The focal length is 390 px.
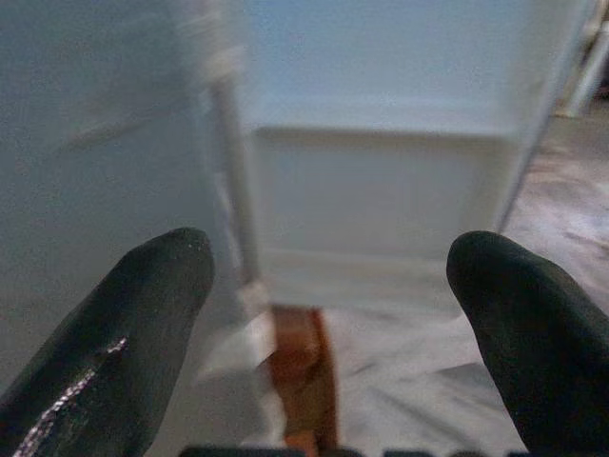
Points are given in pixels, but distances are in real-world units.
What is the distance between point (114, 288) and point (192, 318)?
2.2cm

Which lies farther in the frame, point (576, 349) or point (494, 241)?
point (494, 241)

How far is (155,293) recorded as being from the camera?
0.071m

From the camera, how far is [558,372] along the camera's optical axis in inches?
2.54

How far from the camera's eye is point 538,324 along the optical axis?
69 millimetres

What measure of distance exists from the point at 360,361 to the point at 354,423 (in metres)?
0.139

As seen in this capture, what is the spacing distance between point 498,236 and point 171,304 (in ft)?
0.243

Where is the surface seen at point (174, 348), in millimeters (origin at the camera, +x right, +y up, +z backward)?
(-27, -25, -78)

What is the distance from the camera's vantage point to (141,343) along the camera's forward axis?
65 millimetres

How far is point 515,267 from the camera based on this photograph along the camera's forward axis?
0.078 m

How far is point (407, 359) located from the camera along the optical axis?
3.022 feet

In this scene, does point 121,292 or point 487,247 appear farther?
point 487,247

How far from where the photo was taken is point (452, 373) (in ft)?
2.938

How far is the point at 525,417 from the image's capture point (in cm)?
7.2

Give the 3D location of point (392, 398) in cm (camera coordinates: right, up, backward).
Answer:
(18.9, -37.9, -85.8)
